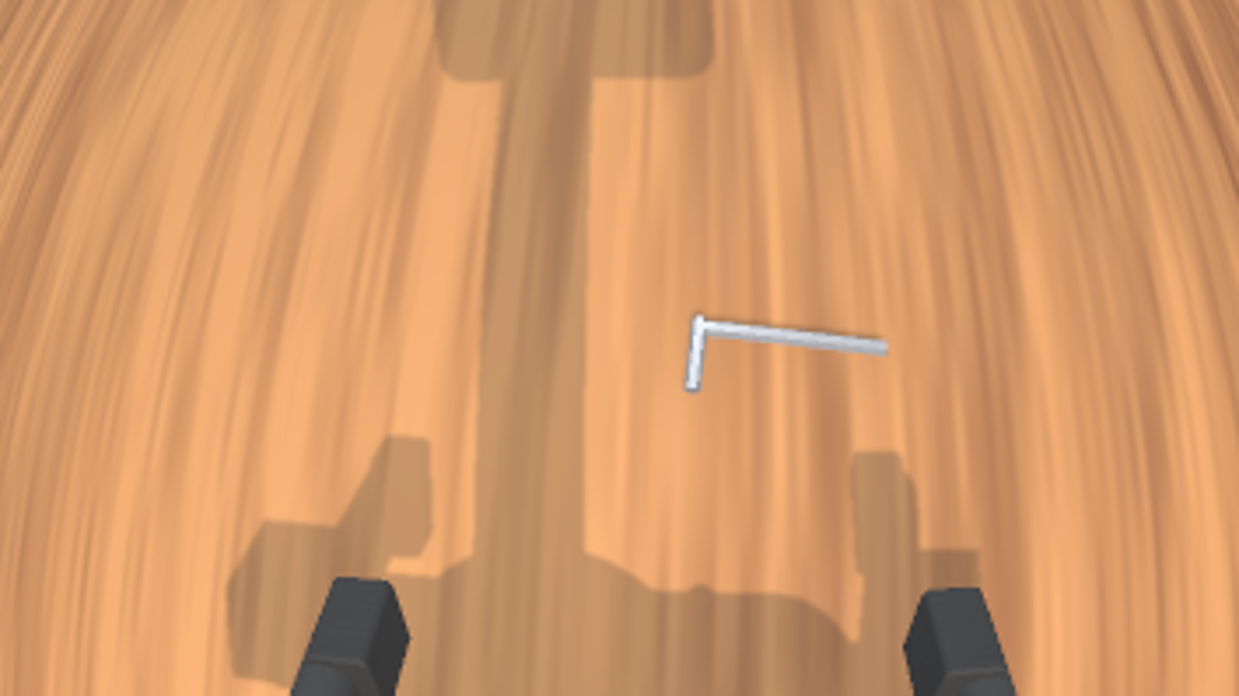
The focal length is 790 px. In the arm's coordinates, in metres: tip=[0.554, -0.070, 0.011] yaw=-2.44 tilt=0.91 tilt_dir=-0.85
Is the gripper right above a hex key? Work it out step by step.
Hex key: pixel (764, 337)
Spot straight below the gripper: (661, 625)
Error right in the image ≈ 0.018 m
Error up in the image ≈ 0.052 m
Image right, in the arm's axes = (cos(yaw), sin(yaw)) = (cos(-2.44), sin(-2.44)) = (-0.764, -0.645)
Image up, in the arm's axes = (-sin(yaw), cos(yaw)) = (0.645, -0.764)
Move = error right × image right + error up × image up = 0.018 × (-0.764, -0.645) + 0.052 × (0.645, -0.764) = (0.020, -0.051) m
Goal = tip + move = (0.554, -0.070) + (0.020, -0.051) = (0.574, -0.121) m
Length of the move = √(0.020² + (-0.051)²) = 0.055 m
Lined up (within 0.02 m)? 0.055 ≥ 0.02, so no
